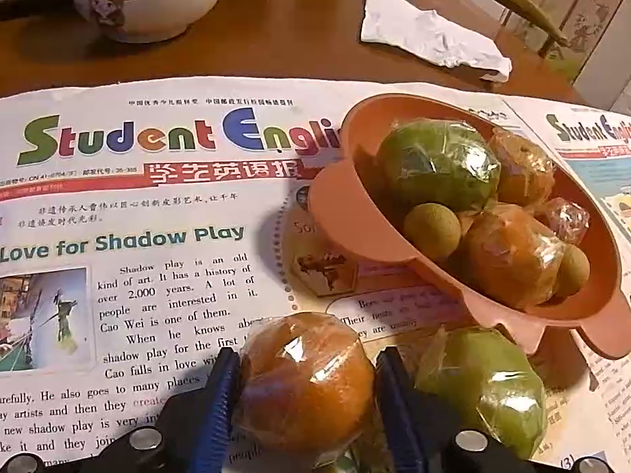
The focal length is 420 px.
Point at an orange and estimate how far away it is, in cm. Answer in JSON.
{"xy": [306, 387], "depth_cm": 9.8}
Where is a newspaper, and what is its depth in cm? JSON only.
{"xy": [31, 302], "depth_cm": 12.2}
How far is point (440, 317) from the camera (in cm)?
15.9
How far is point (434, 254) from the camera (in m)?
0.162
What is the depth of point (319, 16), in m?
0.325
